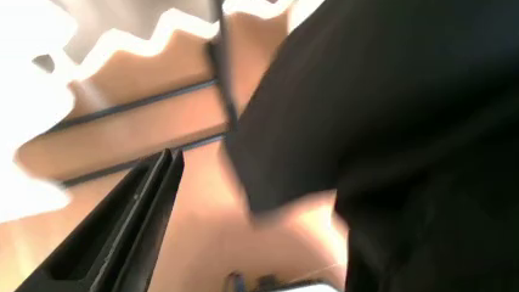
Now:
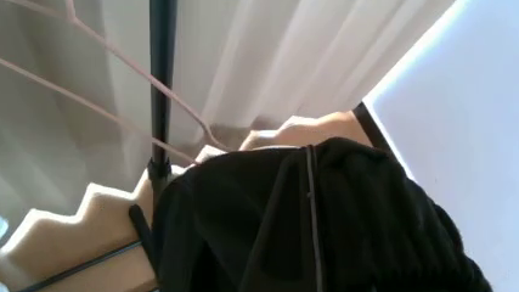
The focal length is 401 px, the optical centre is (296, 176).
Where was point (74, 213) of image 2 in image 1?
[148, 38]
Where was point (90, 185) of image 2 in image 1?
[169, 10]
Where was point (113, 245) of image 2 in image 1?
[188, 81]
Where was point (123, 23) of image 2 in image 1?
out of view
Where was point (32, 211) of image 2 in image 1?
[112, 30]
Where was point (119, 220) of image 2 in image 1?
[195, 57]
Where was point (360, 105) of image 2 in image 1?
out of view
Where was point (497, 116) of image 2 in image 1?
out of view
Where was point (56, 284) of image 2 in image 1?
[130, 111]
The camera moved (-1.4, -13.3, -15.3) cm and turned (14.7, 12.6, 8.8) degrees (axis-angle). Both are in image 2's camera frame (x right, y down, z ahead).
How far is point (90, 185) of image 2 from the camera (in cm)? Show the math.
In image 1: (169, 10)
Lens distortion: small
With the camera's turn undone = (169, 10) rotated by (-14.7, -12.6, -8.8) degrees = (58, 139)
Shift in y = 139 − 185 = -46 px
Pixels from centre = 139 − 176 = -37 px
Depth = (focal length × move down − pixels from centre × move ahead) / shift = (401 × (-13.3) − (-37) × (-15.3)) / (-46) = (-5333.3 − 566.1) / (-46) = -5899.4 / (-46) = 128.2 cm
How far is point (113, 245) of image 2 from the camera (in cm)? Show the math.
In image 1: (188, 81)
Lens distortion: small
With the camera's turn undone = (188, 81) rotated by (-14.7, -12.6, -8.8) degrees = (83, 208)
Shift in y = 208 − 245 = -37 px
Pixels from centre = 208 − 176 = 32 px
Depth = (focal length × move down − pixels from centre × move ahead) / shift = (401 × (-13.3) − 32 × (-15.3)) / (-37) = (-5333.3 − (-489.6)) / (-37) = -4843.7 / (-37) = 130.9 cm
